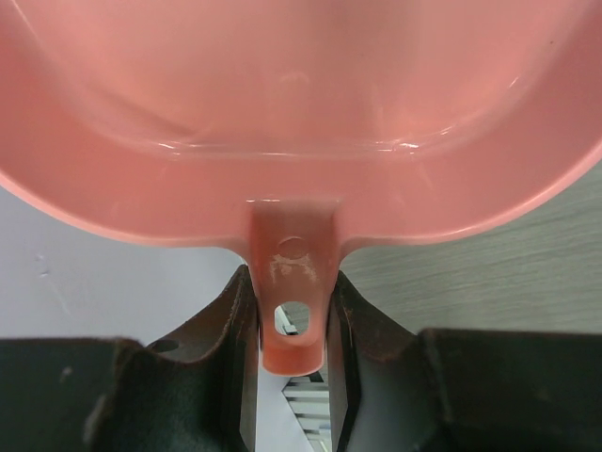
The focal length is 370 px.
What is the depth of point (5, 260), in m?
0.302
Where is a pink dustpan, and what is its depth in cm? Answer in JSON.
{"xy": [289, 134], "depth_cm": 10.4}
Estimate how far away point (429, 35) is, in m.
0.088
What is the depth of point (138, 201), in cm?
9.8
